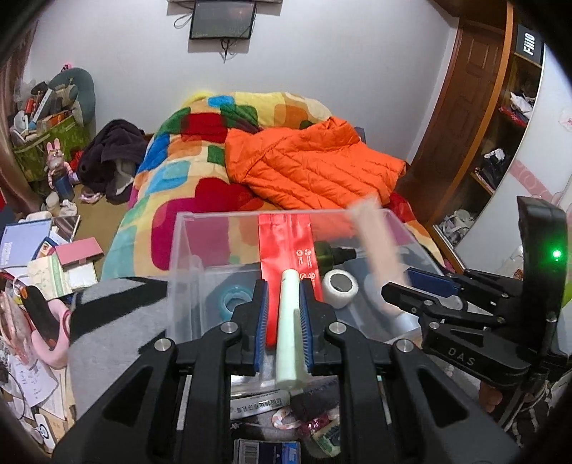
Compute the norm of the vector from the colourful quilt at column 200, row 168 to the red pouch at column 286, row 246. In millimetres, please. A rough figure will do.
441
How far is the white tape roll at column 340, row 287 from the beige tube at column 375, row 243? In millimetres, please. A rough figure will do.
63
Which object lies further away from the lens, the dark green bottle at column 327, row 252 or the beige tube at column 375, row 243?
dark green bottle
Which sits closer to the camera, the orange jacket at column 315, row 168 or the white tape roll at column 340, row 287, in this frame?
white tape roll
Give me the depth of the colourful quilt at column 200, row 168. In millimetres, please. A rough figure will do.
539
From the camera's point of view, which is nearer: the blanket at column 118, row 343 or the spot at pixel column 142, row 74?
blanket at column 118, row 343
